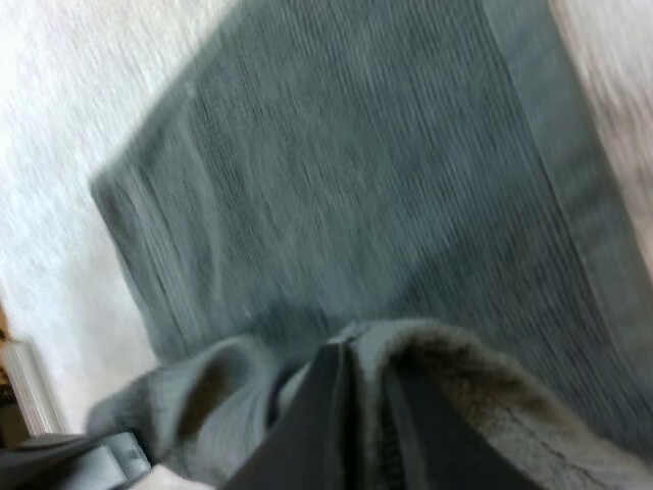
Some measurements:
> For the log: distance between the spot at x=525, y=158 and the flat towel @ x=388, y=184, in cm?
~4.9 centimeters
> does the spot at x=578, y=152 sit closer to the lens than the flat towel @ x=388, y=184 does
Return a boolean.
true
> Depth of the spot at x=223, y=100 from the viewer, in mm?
~250 millimeters
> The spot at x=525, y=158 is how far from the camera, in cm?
~16.3 centimeters
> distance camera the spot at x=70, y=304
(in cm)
~45.7 centimeters
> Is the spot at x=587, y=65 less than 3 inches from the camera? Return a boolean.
false
